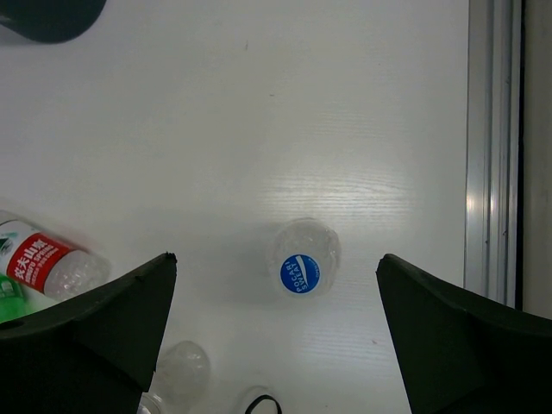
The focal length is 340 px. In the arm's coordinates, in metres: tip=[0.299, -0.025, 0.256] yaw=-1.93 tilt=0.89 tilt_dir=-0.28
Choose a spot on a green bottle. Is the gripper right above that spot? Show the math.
Green bottle: pixel (12, 299)
Going straight down, the gripper lands at: (287, 248)
Error right in the picture ≈ -0.357 m
Error up in the picture ≈ -0.076 m
Picture right, in the arm's axes = (cos(yaw), sin(yaw)) = (cos(-1.93), sin(-1.93)) = (-0.352, -0.936)
Picture up, in the arm's axes = (-sin(yaw), cos(yaw)) = (0.936, -0.352)
Move = error right × picture right + error up × picture up = -0.357 × (-0.352, -0.936) + (-0.076) × (0.936, -0.352) = (0.055, 0.361) m
Target = tip + move = (0.299, -0.025) + (0.055, 0.361) = (0.354, 0.336) m
Length of the move = √(0.055² + 0.361²) = 0.365 m
Lined up (within 0.02 m)? 0.365 ≥ 0.02, so no
